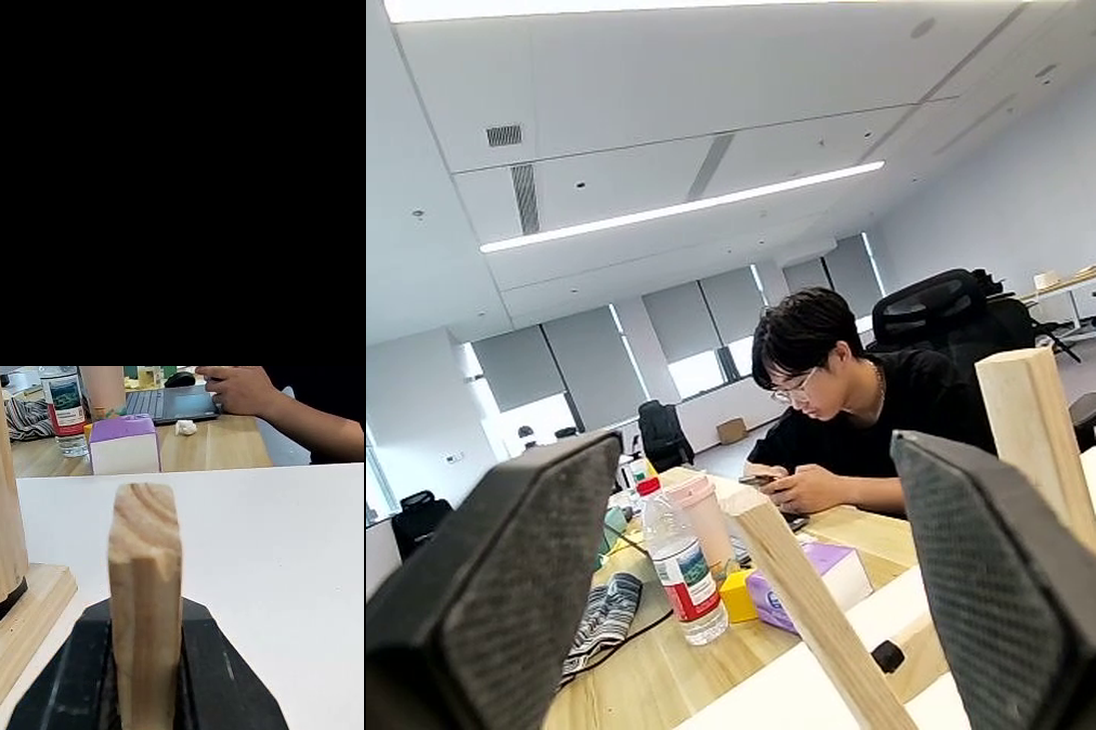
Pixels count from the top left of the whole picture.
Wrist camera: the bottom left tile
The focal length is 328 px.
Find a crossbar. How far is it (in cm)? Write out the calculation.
Position in the image: (145, 540)
Edge pixels: (116, 663), (178, 663)
Span in pixels = 178 − 116 = 62 px
Real span ≈ 1.2 cm
Depth = focal length × real span / span in pixels = 328 × 1.2 / 62 = 6.3 cm
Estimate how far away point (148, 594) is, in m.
0.060
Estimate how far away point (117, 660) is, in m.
0.066
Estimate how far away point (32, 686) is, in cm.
6.1
